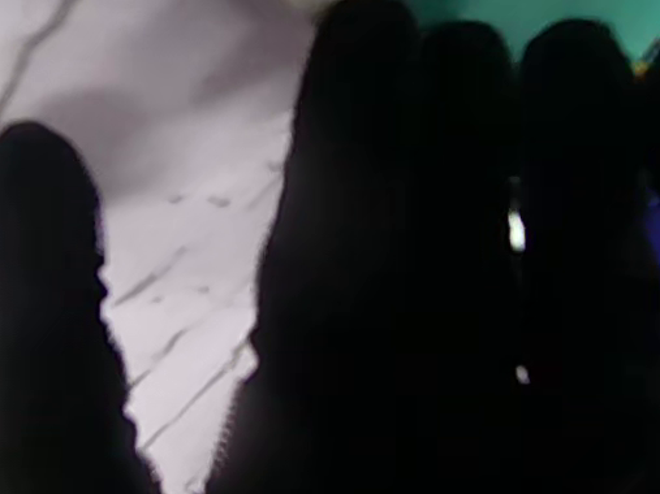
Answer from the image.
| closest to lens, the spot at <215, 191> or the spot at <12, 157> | The spot at <12, 157> |
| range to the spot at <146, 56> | 11.0 cm |
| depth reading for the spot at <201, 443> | 24.2 cm |
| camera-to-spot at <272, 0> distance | 11.2 cm |
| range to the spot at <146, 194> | 13.5 cm |
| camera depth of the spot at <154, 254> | 15.2 cm |
